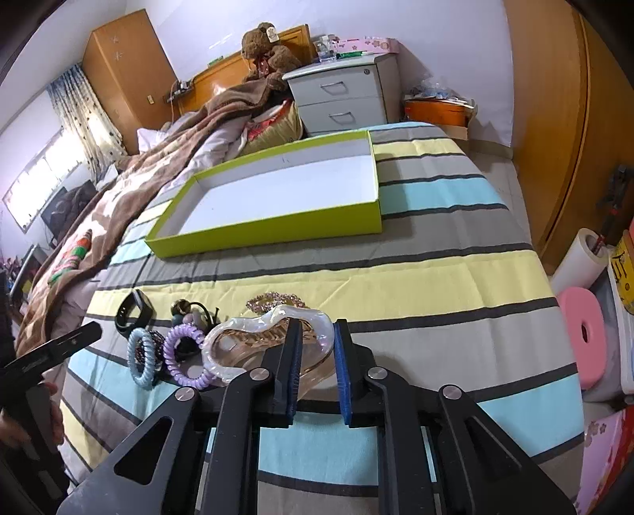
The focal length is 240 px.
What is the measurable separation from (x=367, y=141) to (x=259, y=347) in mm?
262

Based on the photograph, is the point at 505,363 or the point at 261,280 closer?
the point at 505,363

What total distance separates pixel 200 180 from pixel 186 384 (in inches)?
12.34

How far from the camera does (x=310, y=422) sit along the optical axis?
4.82 inches

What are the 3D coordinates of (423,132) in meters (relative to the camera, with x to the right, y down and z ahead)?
(0.158, -0.195, 0.294)

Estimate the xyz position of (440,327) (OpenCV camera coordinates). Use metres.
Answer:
(0.078, 0.038, 0.135)

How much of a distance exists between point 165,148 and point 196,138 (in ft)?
1.347

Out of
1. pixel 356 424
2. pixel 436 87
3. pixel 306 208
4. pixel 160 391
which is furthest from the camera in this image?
pixel 436 87

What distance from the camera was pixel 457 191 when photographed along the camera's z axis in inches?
7.93

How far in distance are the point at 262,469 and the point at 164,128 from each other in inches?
91.24

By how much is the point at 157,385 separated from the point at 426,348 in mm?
213

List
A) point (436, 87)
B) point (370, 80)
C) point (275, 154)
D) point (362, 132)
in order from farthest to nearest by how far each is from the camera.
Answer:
1. point (436, 87)
2. point (370, 80)
3. point (275, 154)
4. point (362, 132)

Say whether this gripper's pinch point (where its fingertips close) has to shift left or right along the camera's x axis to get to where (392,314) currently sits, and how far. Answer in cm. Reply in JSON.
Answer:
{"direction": "right", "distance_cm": 4.8}

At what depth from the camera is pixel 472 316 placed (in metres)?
0.131

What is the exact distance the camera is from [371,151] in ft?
0.728

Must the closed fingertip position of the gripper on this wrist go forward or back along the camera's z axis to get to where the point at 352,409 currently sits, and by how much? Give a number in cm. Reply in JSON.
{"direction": "back", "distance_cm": 6.4}

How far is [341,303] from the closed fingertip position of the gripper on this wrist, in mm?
43

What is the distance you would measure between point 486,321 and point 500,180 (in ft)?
3.851

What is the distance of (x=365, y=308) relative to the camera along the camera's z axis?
0.159 metres

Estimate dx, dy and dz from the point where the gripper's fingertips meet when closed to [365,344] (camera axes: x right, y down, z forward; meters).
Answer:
(0.030, 0.012, 0.014)

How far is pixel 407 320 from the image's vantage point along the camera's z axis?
0.475ft

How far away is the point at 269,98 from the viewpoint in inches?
37.14

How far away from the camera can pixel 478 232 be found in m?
0.167

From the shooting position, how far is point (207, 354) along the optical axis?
13.5 cm

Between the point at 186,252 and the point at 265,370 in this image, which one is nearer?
the point at 265,370

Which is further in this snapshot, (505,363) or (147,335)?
(147,335)

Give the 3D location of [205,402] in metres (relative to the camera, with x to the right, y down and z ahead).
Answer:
(-0.037, 0.045, 0.066)
